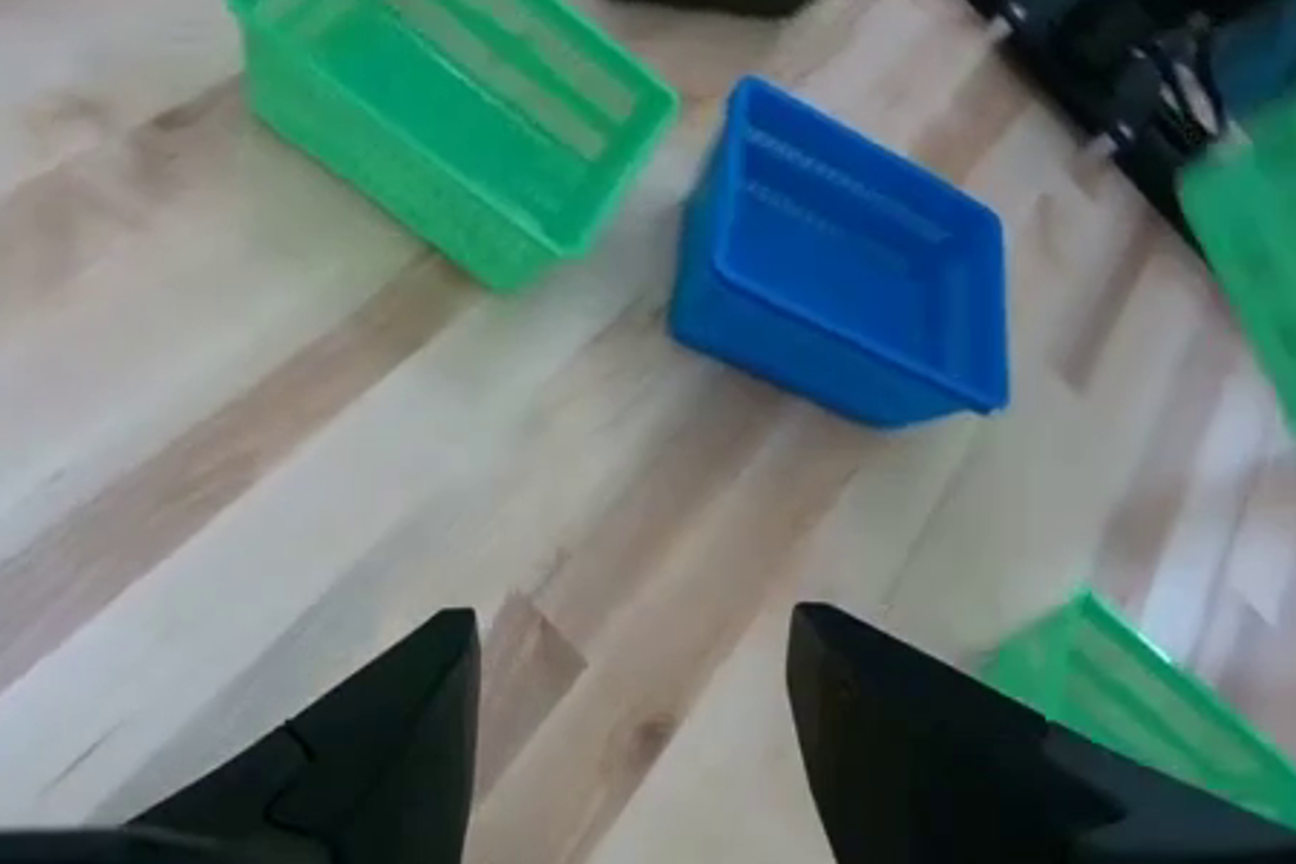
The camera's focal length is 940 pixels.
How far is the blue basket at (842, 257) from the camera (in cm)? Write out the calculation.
Actual size ≈ 12.1 cm
Edges: (802, 394), (907, 163)
Size in pixels = √((907 − 802)² + (394 − 163)²) = 254 px
Distance = focal length × actual size ÷ size in pixels = 940 × 12.1 ÷ 254 = 44.8 cm
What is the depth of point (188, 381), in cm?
32.4
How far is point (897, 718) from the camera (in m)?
0.078
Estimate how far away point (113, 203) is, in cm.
33.4
